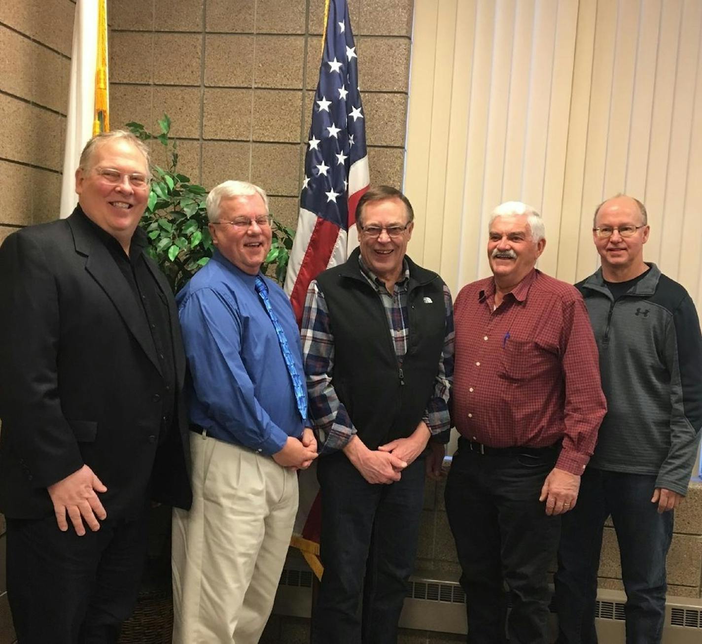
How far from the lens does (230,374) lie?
6.30 ft

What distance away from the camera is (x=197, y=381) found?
6.41ft

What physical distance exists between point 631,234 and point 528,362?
0.57 meters

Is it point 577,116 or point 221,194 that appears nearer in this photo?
point 221,194

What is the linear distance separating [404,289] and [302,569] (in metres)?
1.28

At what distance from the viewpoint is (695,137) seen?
110 inches

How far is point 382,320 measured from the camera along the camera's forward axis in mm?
2213

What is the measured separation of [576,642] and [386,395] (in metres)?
1.15

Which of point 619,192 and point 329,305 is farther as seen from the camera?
point 619,192

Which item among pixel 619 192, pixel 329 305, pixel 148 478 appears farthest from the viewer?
pixel 619 192

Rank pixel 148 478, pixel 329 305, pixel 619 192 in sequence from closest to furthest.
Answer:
1. pixel 148 478
2. pixel 329 305
3. pixel 619 192

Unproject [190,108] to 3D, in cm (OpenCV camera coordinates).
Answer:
(-67, -88, 292)

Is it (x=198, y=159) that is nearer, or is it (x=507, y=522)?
(x=507, y=522)

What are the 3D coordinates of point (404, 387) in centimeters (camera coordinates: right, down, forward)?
(17, 20, 221)

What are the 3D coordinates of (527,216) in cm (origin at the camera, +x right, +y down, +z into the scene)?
(58, -35, 231)

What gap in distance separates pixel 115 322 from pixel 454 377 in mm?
1132

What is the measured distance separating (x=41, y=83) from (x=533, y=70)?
186 centimetres

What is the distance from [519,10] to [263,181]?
1.24 meters

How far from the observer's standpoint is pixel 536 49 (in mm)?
2854

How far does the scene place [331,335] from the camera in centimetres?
220

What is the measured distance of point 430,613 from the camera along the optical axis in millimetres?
2797

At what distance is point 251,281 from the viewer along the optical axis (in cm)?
212

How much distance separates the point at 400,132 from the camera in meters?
2.83
